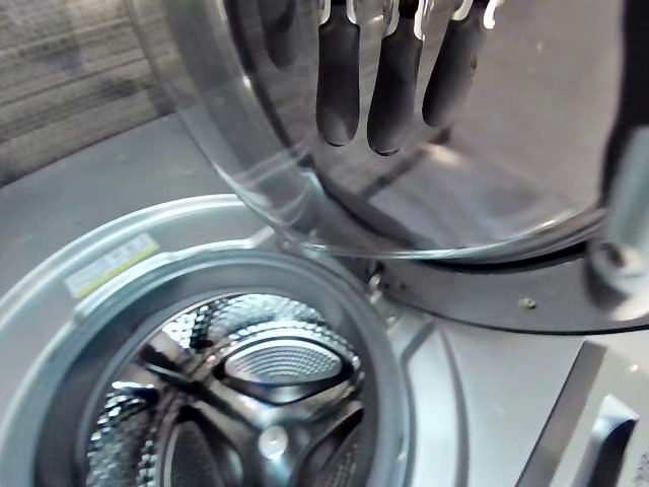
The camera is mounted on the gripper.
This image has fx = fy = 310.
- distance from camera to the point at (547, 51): 7 inches
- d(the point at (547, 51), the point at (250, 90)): 6 inches
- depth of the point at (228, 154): 5 inches
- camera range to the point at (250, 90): 5 inches
